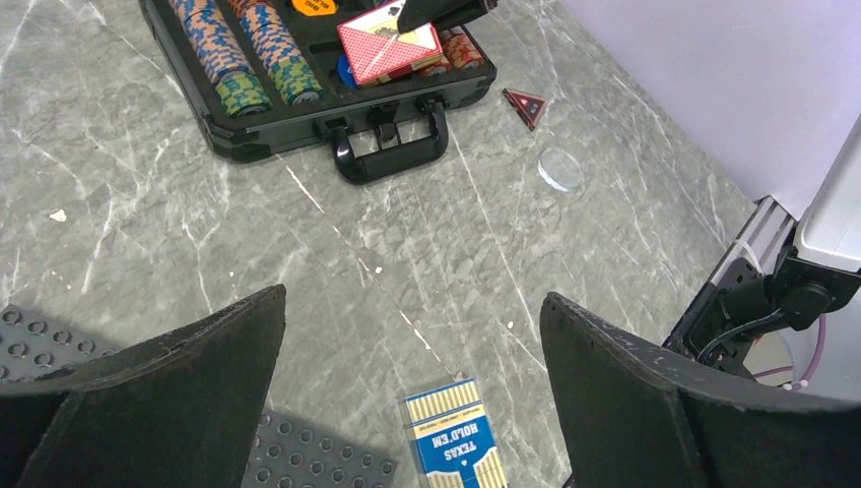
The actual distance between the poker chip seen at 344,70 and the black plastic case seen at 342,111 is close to 0.066 metres.
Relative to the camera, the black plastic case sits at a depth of 0.419 metres.
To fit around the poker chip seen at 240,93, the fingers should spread 0.037 metres.
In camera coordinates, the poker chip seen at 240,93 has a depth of 0.370 metres.
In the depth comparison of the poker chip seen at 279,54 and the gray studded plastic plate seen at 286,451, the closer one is the gray studded plastic plate.
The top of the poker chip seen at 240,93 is 0.068 metres above the work surface.
